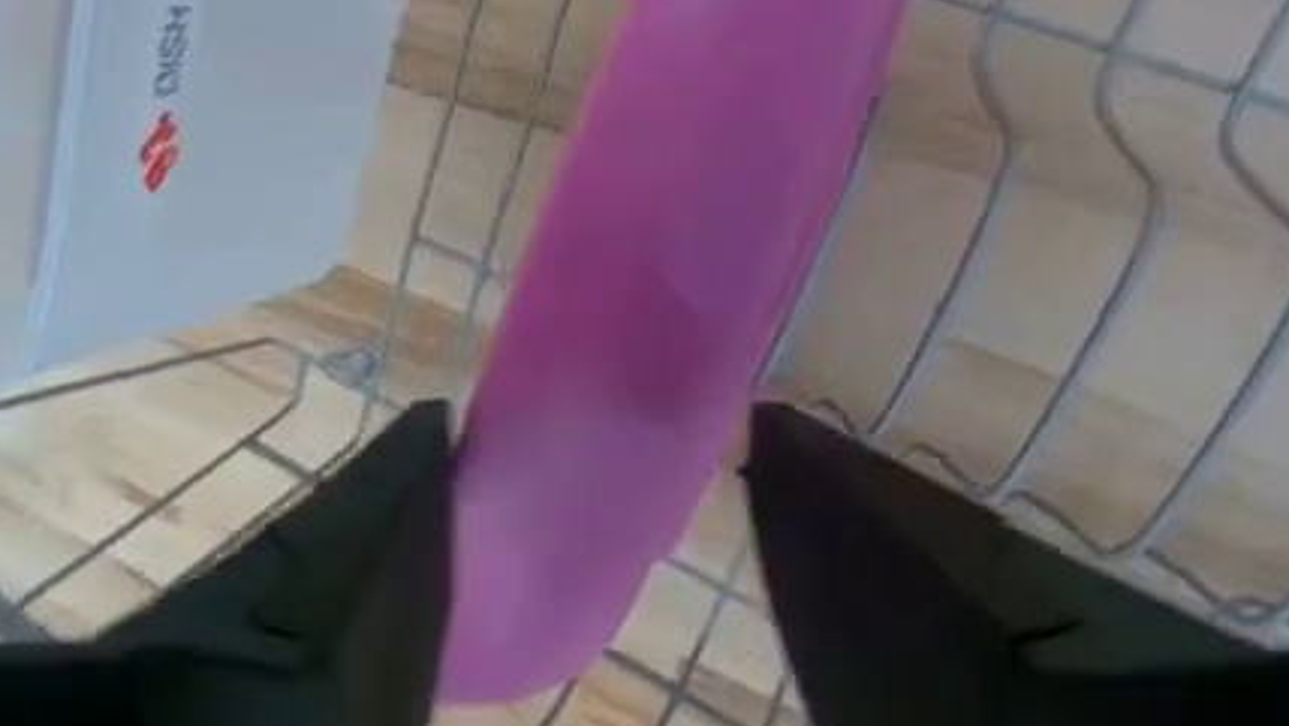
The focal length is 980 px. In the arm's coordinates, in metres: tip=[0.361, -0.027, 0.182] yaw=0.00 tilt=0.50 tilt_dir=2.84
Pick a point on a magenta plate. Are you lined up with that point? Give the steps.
Magenta plate: pixel (703, 218)
Spot straight below the gripper: (642, 424)
Offset right in the image ≈ 0.005 m
Offset up in the image ≈ 0.024 m
Image right, in the arm's axes = (cos(yaw), sin(yaw)) = (cos(0.00), sin(0.00)) = (1.000, 0.000)
Image up, in the arm's axes = (-sin(yaw), cos(yaw)) = (0.000, 1.000)
Move = offset right * image right + offset up * image up = 0.005 * (1.000, 0.000) + 0.024 * (0.000, 1.000) = (0.005, 0.024) m
Goal = tip + move = (0.361, -0.027) + (0.005, 0.024) = (0.366, -0.003) m
Length of the move = sqrt(0.005^2 + 0.024^2) = 0.025 m
Lined up (within 0.02 m)? 0.025 >= 0.02, so no
